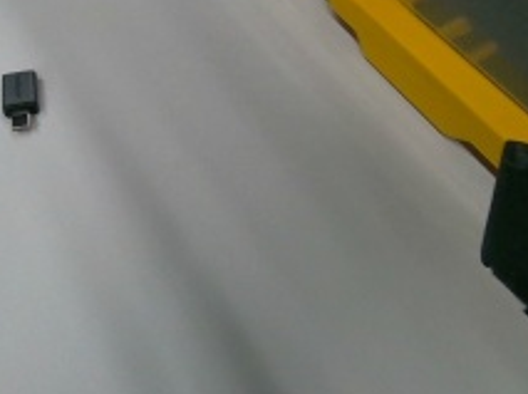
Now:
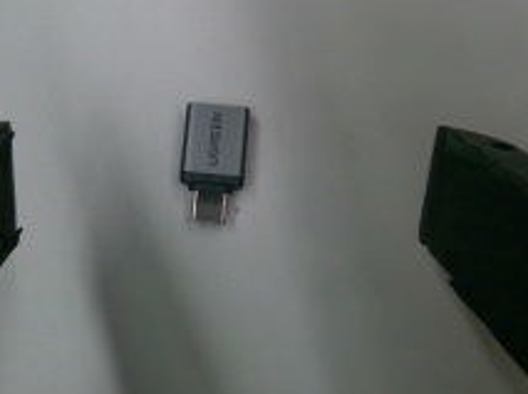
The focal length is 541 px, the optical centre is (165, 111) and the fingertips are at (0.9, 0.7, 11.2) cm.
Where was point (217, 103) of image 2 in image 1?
[17, 72]
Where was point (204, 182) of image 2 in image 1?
[15, 108]
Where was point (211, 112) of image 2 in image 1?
[15, 76]
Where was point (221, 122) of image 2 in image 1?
[20, 79]
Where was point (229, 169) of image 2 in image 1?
[27, 99]
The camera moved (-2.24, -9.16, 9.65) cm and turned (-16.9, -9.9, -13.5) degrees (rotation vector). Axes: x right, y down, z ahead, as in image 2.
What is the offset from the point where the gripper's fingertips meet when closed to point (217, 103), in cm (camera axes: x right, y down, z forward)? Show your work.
Match in image 1: (17, 72)
Lens distortion: small
Corrected for the turn = (17, 72) rotated by (16.9, 9.9, 13.5) degrees = (139, -117)
Shift in y = -117 - 103 = -220 px
Pixels from centre = -117 - 111 = -228 px
Depth = (focal length × move down - pixels from centre × move ahead) / shift = (541 × (-9.16) - (-228) × 9.65) / (-220) = (-4955.56 - (-2200.2)) / (-220) = -2755.36 / (-220) = 12.5 cm
Right of the camera = (x - centre x) × depth / focal length = (217 - 165) × 12.5 / 541 = 1.2 cm
Down from the camera = (y - centre y) × depth / focal length = (103 - 111) × 12.5 / 541 = -0.2 cm
Offset = (right, down, depth) - fingertips = (1.2, -0.2, 12.5) - (0.9, 0.7, 11.2) = (0.3, -0.9, 1.3) cm
Between the fingers? maybe
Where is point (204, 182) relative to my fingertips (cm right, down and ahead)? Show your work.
Match in image 1: (15, 108)
Lens distortion: small
Corrected for the turn = (15, 108) rotated by (16.9, 9.9, 13.5) degrees = (131, -78)
Shift in y = -78 - 182 = -260 px
Pixels from centre = -78 - 111 = -189 px
Depth = (focal length × move down - pixels from centre × move ahead) / shift = (541 × (-9.16) - (-189) × 9.65) / (-260) = (-4955.56 - (-1823.85)) / (-260) = -3131.71 / (-260) = 12.0 cm
Right of the camera = (x - centre x) × depth / focal length = (204 - 165) × 12.0 / 541 = 0.9 cm
Down from the camera = (y - centre y) × depth / focal length = (182 - 111) × 12.0 / 541 = 1.6 cm
Offset = (right, down, depth) - fingertips = (0.9, 1.6, 12.0) - (0.9, 0.7, 11.2) = (0.0, 0.9, 0.8) cm
Between the fingers? maybe
